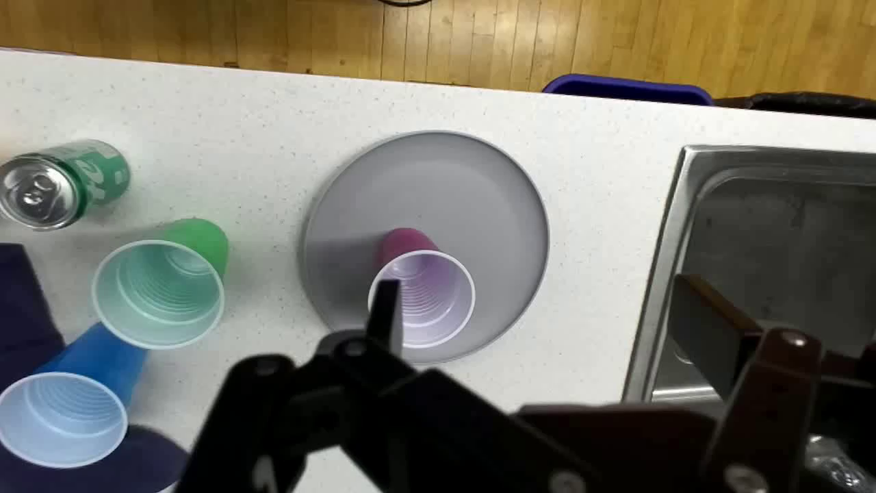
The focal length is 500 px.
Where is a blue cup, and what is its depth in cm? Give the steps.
Position in the image: (65, 402)
Endpoints: (48, 362), (112, 451)
Size in pixels = √((112 - 48)² + (451 - 362)²) = 110 px
True size ≈ 9.3 cm
Depth = focal length × true size / size in pixels = 500 × 9.3 / 110 = 42.3 cm
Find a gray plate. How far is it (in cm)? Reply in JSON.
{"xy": [433, 182], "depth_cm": 51.7}
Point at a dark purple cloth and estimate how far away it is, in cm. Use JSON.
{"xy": [141, 468], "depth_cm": 54.7}
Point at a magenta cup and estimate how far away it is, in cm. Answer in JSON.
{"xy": [433, 276], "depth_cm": 51.8}
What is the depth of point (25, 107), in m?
0.423
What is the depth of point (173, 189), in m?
0.469
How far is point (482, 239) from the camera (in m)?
0.550
